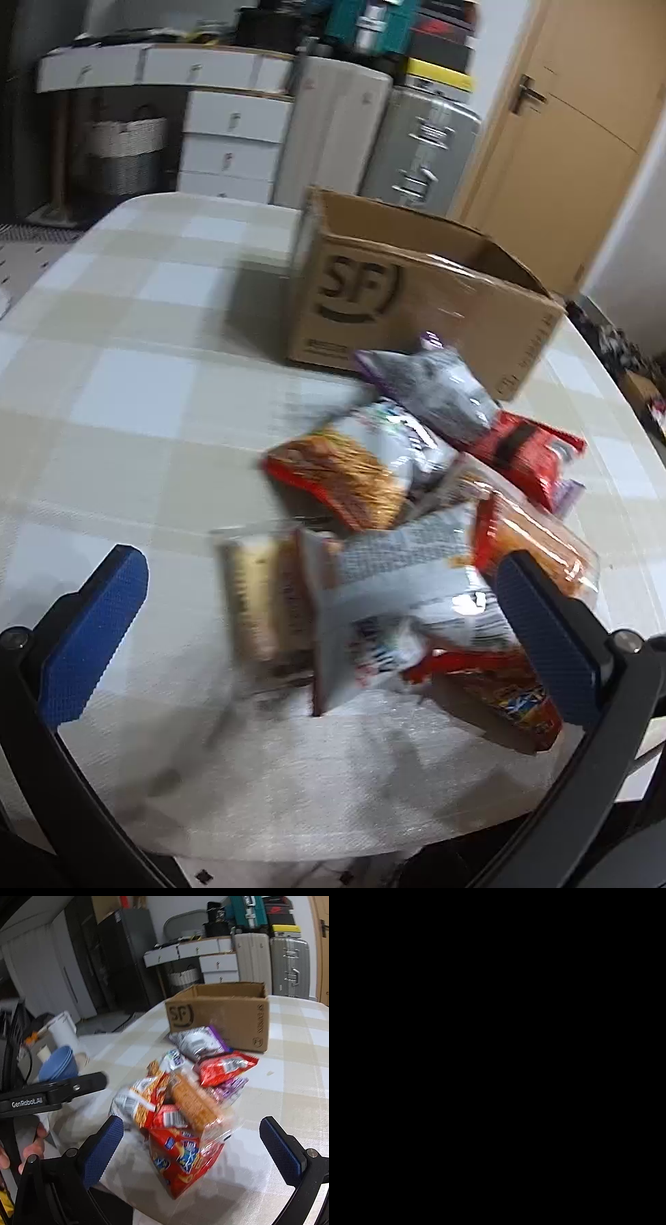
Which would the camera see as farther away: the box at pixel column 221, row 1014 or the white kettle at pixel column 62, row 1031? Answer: the white kettle
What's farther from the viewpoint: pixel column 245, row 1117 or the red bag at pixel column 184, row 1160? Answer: pixel column 245, row 1117
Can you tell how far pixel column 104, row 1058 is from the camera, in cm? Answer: 47.2 cm
